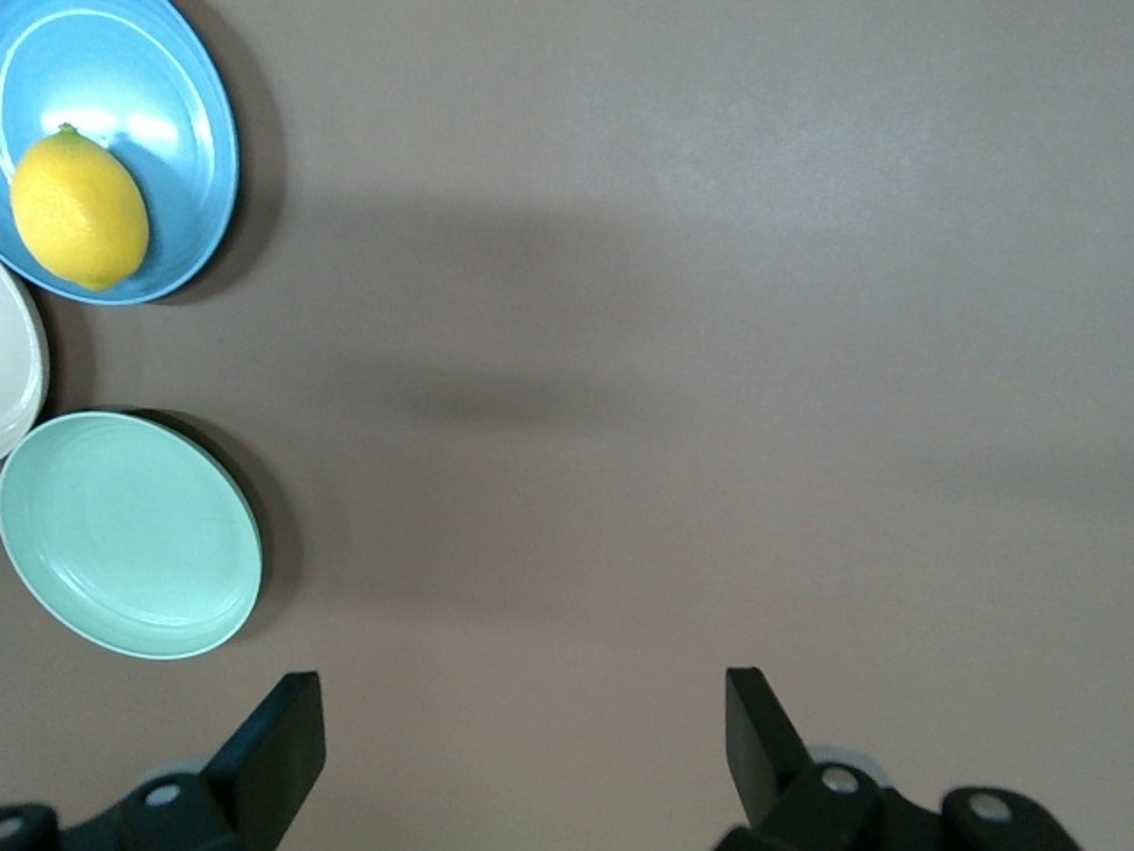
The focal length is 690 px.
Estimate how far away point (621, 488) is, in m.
0.465
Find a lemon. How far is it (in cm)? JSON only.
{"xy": [78, 210], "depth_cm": 38.1}
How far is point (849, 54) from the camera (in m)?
0.369
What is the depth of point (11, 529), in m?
0.497
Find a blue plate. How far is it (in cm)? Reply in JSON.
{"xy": [179, 89], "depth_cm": 40.7}
